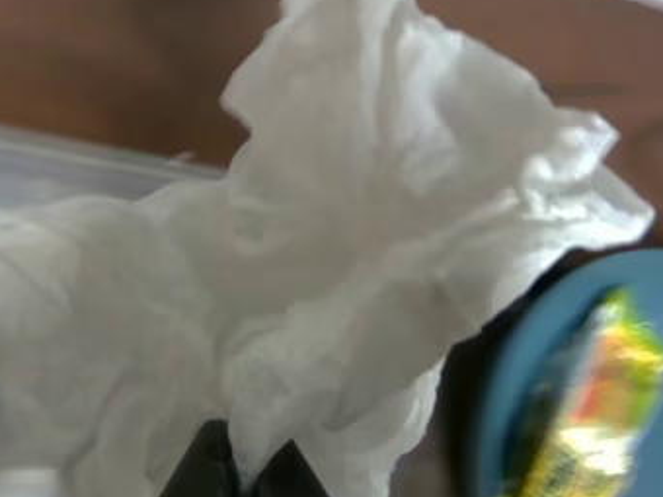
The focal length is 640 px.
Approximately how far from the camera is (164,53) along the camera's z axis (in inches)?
11.40

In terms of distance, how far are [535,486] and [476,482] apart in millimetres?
27

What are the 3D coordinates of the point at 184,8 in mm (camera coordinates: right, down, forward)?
(-72, -117, 298)

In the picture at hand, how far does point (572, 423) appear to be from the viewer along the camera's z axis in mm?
306

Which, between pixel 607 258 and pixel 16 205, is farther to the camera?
pixel 607 258

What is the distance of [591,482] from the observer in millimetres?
307

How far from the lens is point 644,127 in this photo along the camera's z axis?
392mm

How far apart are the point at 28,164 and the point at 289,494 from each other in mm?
234

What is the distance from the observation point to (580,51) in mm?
387

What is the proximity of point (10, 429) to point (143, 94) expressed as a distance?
15.5 cm

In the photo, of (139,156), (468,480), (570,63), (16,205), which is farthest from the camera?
(570,63)

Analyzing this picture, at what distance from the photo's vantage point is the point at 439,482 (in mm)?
298

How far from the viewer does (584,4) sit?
0.395 meters

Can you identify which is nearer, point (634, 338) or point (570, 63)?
point (634, 338)

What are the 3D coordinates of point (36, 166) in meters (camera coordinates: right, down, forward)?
(-0.127, -0.035, 0.257)

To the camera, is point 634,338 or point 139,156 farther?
point 634,338

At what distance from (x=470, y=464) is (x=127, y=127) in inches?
8.50

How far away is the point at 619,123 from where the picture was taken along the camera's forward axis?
1.264ft

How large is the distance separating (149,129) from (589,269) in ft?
0.693

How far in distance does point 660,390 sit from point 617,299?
2.23 inches

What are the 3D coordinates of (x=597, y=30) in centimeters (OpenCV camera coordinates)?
(15.5, -12.9, 39.5)

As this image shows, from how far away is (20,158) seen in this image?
0.255 metres

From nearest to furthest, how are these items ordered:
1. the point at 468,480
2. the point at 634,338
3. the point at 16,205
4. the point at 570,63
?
the point at 16,205 → the point at 468,480 → the point at 634,338 → the point at 570,63
